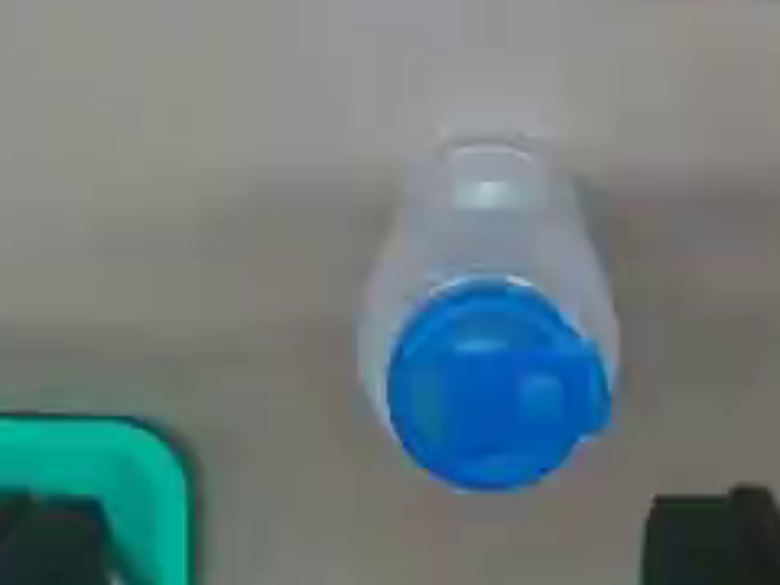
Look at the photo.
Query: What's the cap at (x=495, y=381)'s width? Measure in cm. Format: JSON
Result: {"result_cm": 6.3}
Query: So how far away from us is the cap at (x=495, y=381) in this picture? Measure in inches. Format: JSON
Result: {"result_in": 14.8}
